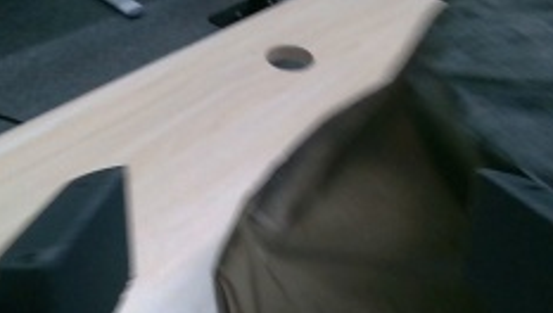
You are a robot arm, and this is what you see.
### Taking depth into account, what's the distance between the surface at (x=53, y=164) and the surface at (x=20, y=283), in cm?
36.3 centimeters

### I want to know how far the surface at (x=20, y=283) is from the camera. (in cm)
6.2 centimeters

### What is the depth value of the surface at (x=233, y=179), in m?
0.403 meters

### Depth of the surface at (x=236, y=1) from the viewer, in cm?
203.6 centimeters

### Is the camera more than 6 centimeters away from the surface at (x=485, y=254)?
Yes

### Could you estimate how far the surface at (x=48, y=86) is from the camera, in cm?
156.3 centimeters

